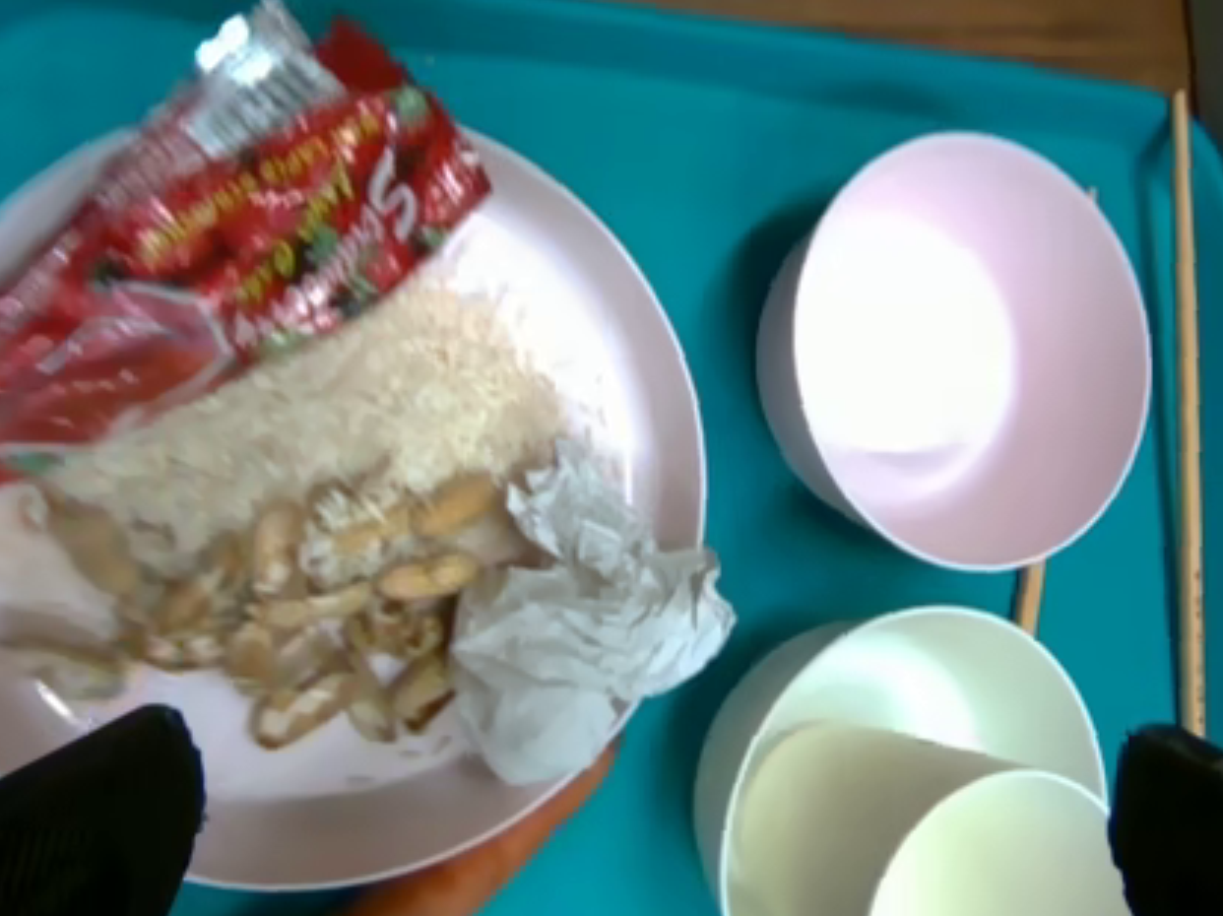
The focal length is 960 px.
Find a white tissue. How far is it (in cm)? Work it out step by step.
Pixel: (586, 633)
Edge pixels: (465, 719), (649, 535)
Size in pixels = sqrt((649 - 465)**2 + (719 - 535)**2) = 260 px
True size ~ 6.2 cm
Distance from the camera = focal length * true size / size in pixels = 960 * 6.2 / 260 = 22.9 cm
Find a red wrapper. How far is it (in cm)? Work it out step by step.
Pixel: (205, 267)
Edge pixels: (95, 190), (196, 393)
Size in pixels = sqrt((196 - 95)**2 + (393 - 190)**2) = 227 px
True size ~ 4.7 cm
Distance from the camera = focal length * true size / size in pixels = 960 * 4.7 / 227 = 19.9 cm
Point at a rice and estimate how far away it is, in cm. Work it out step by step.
Pixel: (409, 397)
Edge pixels: (161, 531), (513, 349)
Size in pixels = sqrt((513 - 161)**2 + (531 - 349)**2) = 396 px
True size ~ 9.5 cm
Distance from the camera = focal length * true size / size in pixels = 960 * 9.5 / 396 = 23.0 cm
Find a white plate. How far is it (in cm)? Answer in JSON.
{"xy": [338, 811], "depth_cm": 23.4}
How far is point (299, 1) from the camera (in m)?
0.242
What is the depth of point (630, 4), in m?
0.269
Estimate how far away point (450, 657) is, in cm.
23.3
